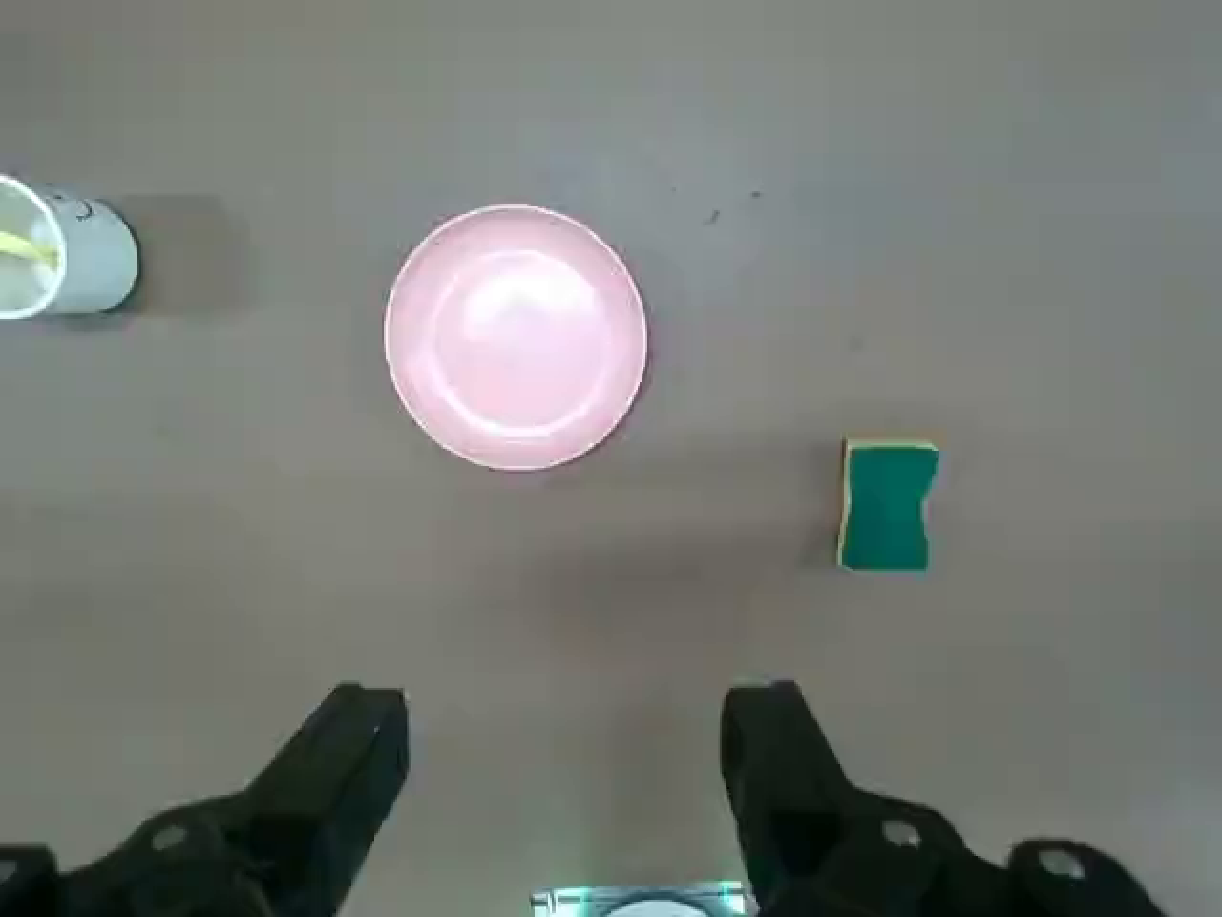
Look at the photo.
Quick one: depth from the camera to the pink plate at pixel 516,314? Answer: 57.3 cm
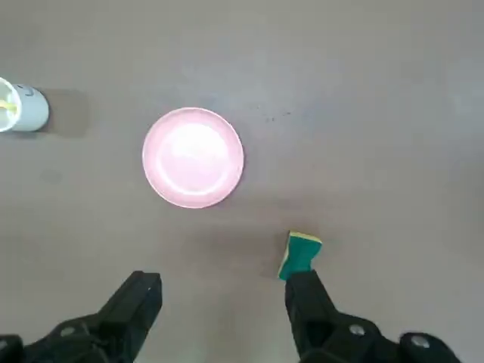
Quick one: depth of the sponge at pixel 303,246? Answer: 59.5 cm
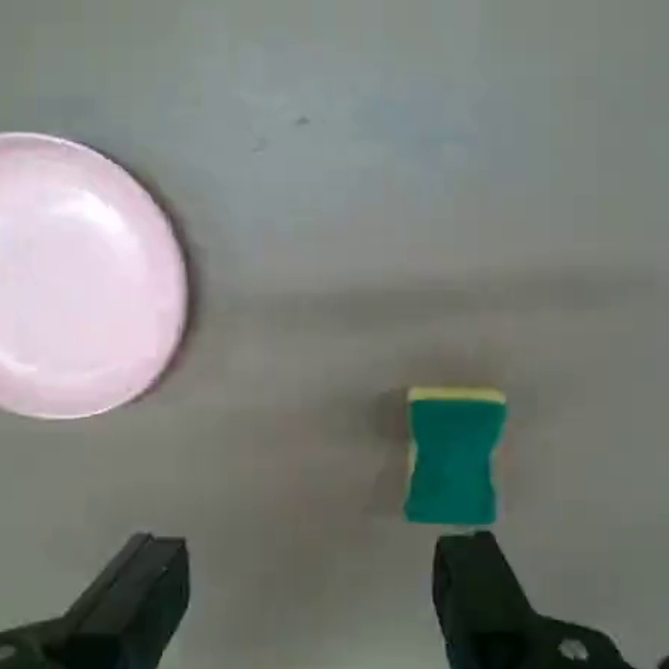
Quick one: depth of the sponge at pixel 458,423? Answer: 41.1 cm
